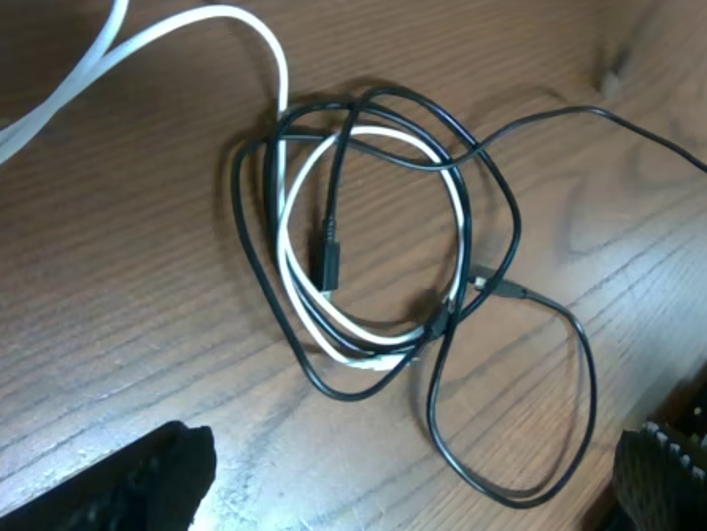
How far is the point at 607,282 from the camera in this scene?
13.22 inches

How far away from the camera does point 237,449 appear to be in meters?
0.21

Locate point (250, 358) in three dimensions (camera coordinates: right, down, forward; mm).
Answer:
(-41, 38, 218)

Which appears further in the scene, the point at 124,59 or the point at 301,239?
the point at 301,239

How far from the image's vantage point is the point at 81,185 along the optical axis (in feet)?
0.63

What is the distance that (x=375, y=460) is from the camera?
24.5 cm

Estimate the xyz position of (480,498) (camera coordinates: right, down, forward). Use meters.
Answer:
(0.070, 0.128, 0.275)

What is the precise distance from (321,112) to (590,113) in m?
0.20

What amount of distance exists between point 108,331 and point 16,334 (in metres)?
0.03

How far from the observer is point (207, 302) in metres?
0.21

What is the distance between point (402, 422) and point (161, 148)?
0.16m

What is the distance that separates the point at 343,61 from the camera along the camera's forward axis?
243mm

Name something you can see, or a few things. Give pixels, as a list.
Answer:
- white cable (240, 13)

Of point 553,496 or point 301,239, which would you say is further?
point 553,496

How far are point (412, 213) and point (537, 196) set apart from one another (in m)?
0.10

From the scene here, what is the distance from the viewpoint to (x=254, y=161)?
0.22 m

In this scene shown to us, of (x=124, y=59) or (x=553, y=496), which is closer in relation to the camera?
(x=124, y=59)

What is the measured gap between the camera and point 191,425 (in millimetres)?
207
